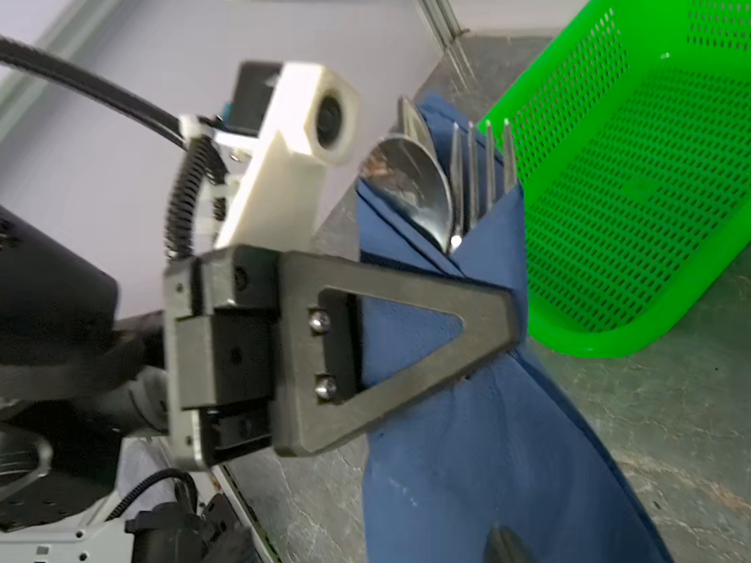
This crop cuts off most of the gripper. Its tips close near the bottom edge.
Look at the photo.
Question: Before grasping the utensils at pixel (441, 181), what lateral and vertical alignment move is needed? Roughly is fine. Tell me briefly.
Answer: Roughly 3 cm to the right and 5 cm up.

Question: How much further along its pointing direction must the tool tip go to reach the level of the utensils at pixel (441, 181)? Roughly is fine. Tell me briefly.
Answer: Something like 8 cm.

